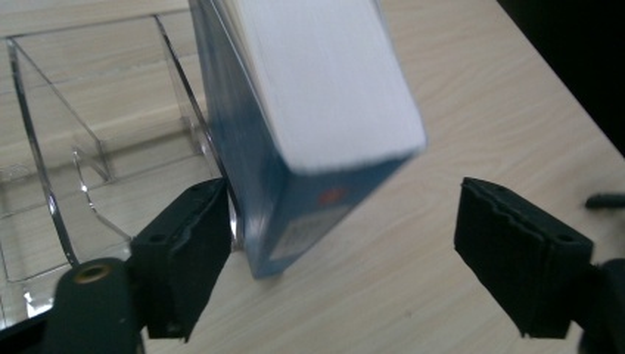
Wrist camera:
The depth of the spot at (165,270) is six centimetres.
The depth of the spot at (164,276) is six centimetres.
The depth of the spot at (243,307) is twenty-seven centimetres.
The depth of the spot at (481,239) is nine centimetres.
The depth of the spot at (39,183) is twenty-seven centimetres.
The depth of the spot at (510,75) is forty-five centimetres.
